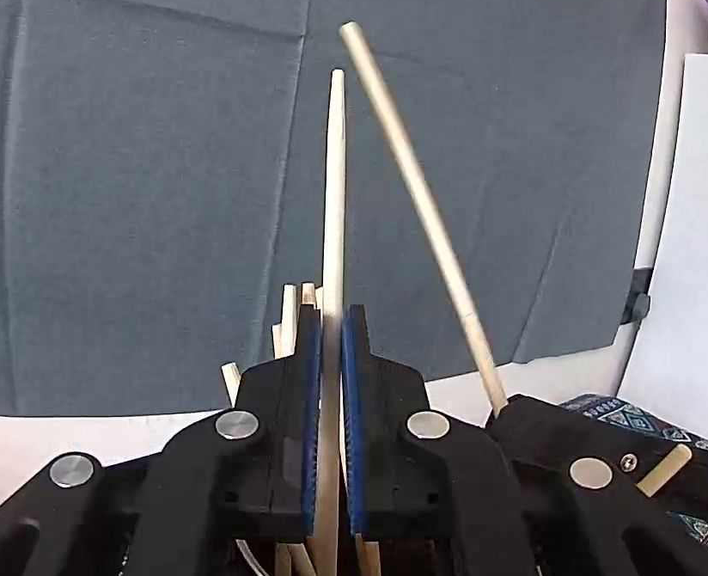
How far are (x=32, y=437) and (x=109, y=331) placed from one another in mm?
115

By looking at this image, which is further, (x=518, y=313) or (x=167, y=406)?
(x=518, y=313)

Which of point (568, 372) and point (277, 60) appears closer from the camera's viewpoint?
point (277, 60)

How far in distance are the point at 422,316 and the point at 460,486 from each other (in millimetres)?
446

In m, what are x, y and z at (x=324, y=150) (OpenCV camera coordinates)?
(-0.023, -0.106, 0.399)

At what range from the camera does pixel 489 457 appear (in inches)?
3.07

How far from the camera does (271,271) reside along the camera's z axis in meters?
0.409

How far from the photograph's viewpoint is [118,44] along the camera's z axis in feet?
0.961

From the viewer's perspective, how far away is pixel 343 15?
370 mm

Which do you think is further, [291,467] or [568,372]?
[568,372]

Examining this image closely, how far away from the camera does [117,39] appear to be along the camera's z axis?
0.955 feet

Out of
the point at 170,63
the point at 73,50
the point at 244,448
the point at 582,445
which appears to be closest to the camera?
the point at 244,448

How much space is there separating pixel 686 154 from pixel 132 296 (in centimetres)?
80.1

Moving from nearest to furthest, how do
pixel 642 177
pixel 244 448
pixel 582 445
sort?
pixel 244 448
pixel 582 445
pixel 642 177

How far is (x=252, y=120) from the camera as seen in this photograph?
1.184ft

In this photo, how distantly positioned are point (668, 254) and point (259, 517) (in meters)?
0.862

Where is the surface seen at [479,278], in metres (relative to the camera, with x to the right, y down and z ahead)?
(0.130, -0.007, 0.543)

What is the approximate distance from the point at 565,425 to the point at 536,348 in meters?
0.545

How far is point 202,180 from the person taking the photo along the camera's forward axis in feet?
1.169

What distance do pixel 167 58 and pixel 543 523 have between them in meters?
0.342

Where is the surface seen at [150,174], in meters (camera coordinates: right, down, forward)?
(-0.138, -0.074, 0.335)

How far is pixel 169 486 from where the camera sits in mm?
71

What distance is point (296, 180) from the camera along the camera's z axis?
0.396 meters
